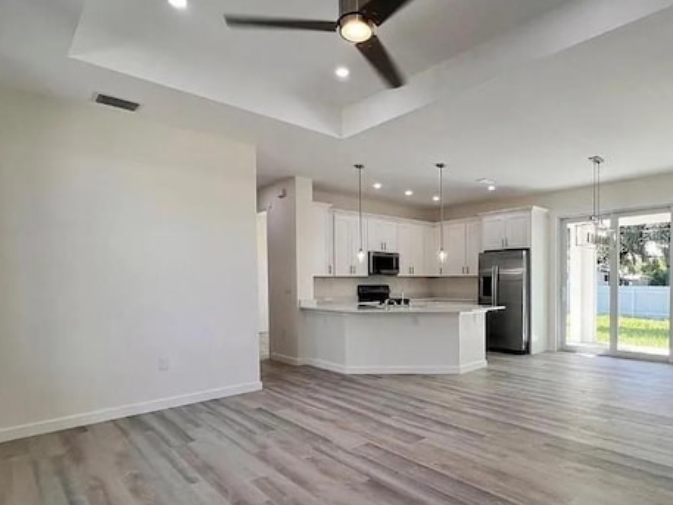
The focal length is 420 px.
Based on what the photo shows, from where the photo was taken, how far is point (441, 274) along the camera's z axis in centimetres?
871

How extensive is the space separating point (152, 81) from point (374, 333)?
3903 millimetres

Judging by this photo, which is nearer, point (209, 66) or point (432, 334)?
point (209, 66)

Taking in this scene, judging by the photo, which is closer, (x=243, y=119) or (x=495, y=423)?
(x=495, y=423)

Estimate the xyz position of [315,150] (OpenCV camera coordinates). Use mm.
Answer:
(-236, -1252, 5246)

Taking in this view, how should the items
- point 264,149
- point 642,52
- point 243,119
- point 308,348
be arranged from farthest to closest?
point 308,348 → point 264,149 → point 243,119 → point 642,52

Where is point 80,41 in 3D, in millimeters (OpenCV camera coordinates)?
(-1843, -1525, 3235)

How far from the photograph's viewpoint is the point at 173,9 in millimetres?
3028

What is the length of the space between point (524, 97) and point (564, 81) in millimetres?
366

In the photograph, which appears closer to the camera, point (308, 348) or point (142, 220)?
point (142, 220)

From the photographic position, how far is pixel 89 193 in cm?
408

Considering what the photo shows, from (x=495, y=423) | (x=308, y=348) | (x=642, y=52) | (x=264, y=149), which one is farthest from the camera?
(x=308, y=348)

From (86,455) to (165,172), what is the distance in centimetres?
266

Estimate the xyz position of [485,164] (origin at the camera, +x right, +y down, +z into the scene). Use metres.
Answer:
(2.08, -1.23, 5.71)

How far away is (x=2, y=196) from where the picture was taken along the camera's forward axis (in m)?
3.71

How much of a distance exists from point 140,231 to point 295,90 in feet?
6.84

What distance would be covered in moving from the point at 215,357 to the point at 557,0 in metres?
4.48

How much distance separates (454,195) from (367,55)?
5610 mm

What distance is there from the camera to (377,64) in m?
2.90

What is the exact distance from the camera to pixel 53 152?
12.9ft

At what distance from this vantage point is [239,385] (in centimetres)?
488

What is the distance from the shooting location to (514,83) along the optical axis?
3287 millimetres

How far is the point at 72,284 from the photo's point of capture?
3.96 m
